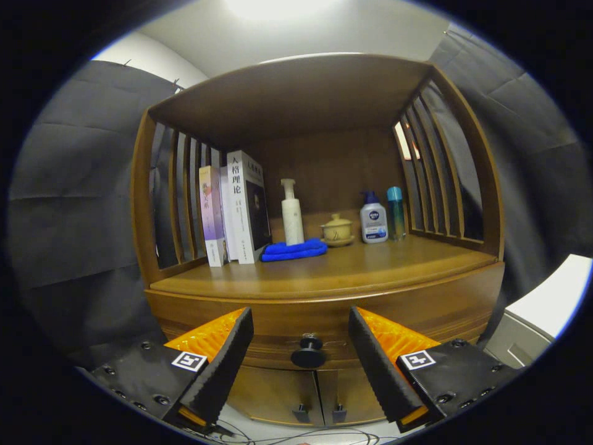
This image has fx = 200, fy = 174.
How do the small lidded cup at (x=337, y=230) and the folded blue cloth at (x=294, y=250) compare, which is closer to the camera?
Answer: The folded blue cloth, by the look of it.
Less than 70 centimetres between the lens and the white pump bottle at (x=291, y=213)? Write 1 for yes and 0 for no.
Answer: 1
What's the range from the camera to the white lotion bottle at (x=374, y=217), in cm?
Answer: The white lotion bottle at (x=374, y=217) sits about 45.1 centimetres away.
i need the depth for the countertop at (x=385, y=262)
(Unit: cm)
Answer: I'd estimate 27.9 centimetres.
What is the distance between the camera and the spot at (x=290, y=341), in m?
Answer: Roughly 0.199 metres.
